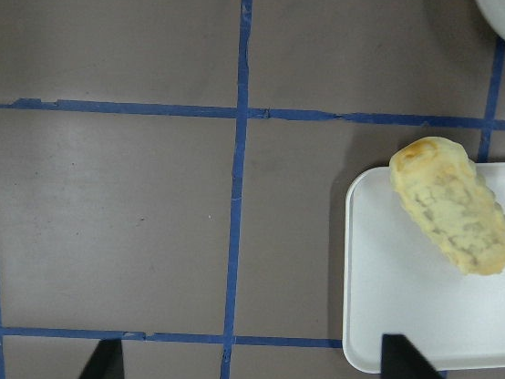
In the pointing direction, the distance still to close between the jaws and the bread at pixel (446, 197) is 0.21 metres.
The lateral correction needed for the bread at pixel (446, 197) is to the right.
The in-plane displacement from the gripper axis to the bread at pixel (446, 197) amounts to 0.18 metres right and 0.03 metres up.
